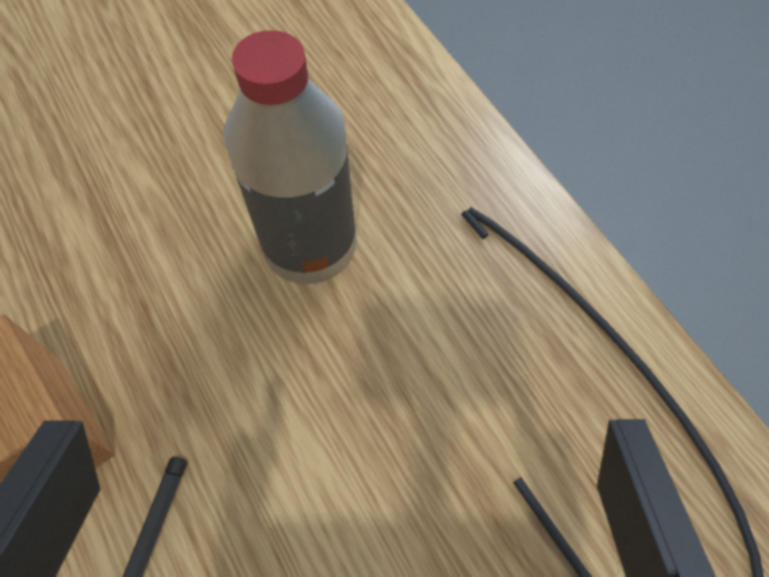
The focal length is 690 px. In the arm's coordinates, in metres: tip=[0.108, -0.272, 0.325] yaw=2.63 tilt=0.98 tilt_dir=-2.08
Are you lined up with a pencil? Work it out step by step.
Pencil: pixel (156, 518)
Going straight down, the gripper lands at: (378, 561)
Error right in the image ≈ -0.107 m
Error up in the image ≈ 0.019 m
Image right, in the arm's axes = (cos(yaw), sin(yaw)) = (cos(2.63), sin(2.63)) = (-0.872, 0.490)
Image up, in the arm's axes = (-sin(yaw), cos(yaw)) = (-0.490, -0.872)
Move = error right × image right + error up × image up = -0.107 × (-0.872, 0.490) + 0.019 × (-0.490, -0.872) = (0.084, -0.069) m
Target = tip + move = (0.108, -0.272) + (0.084, -0.069) = (0.192, -0.341) m
Distance to move = √(0.084² + (-0.069)²) = 0.109 m
Lined up (within 0.02 m)? 0.109 ≥ 0.02, so no
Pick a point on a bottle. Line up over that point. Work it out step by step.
Bottle: pixel (291, 160)
Going straight down, the gripper lands at: (378, 561)
Error right in the image ≈ -0.040 m
Error up in the image ≈ 0.155 m
Image right, in the arm's axes = (cos(yaw), sin(yaw)) = (cos(2.63), sin(2.63)) = (-0.872, 0.490)
Image up, in the arm's axes = (-sin(yaw), cos(yaw)) = (-0.490, -0.872)
Move = error right × image right + error up × image up = -0.040 × (-0.872, 0.490) + 0.155 × (-0.490, -0.872) = (-0.041, -0.155) m
Target = tip + move = (0.108, -0.272) + (-0.041, -0.155) = (0.067, -0.427) m
Distance to move = √((-0.041)² + (-0.155)²) = 0.160 m
Lined up before moving (within 0.02 m)? 0.160 ≥ 0.02, so no
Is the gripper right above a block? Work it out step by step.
Block: pixel (37, 396)
Going straight down, the gripper lands at: (378, 561)
Error right in the image ≈ -0.150 m
Error up in the image ≈ 0.061 m
Image right, in the arm's axes = (cos(yaw), sin(yaw)) = (cos(2.63), sin(2.63)) = (-0.872, 0.490)
Image up, in the arm's axes = (-sin(yaw), cos(yaw)) = (-0.490, -0.872)
Move = error right × image right + error up × image up = -0.150 × (-0.872, 0.490) + 0.061 × (-0.490, -0.872) = (0.101, -0.127) m
Target = tip + move = (0.108, -0.272) + (0.101, -0.127) = (0.209, -0.399) m
Distance to move = √(0.101² + (-0.127)²) = 0.162 m
Lined up (within 0.02 m)? 0.162 ≥ 0.02, so no
